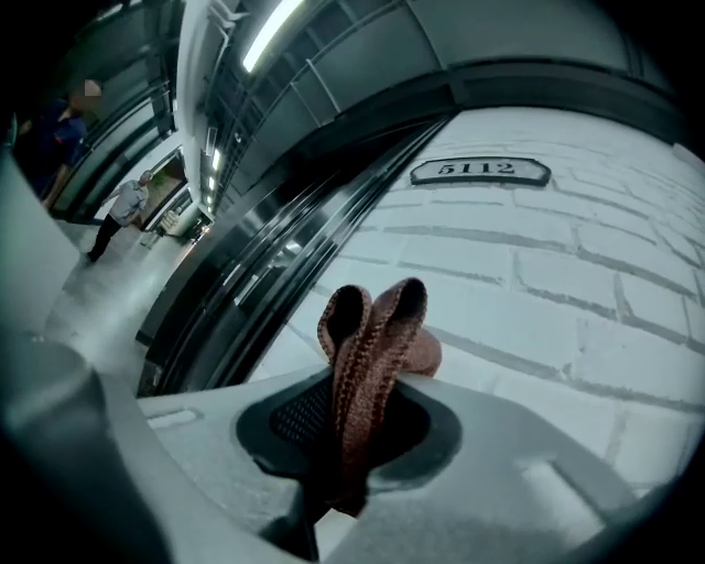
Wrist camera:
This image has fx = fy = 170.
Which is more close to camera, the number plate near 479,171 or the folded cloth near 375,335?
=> The folded cloth
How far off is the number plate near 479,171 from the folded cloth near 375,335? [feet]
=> About 1.1 feet
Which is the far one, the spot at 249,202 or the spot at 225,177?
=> The spot at 225,177
